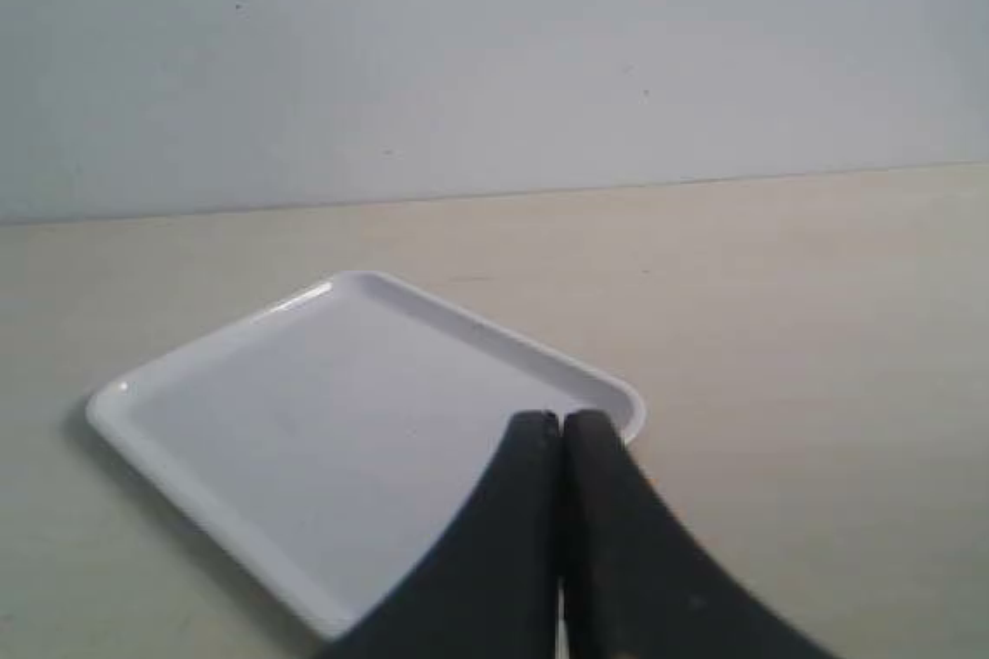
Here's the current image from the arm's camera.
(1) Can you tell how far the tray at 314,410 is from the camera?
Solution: About 467 millimeters
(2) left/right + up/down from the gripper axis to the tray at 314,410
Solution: Left 128 millimeters, then down 178 millimeters
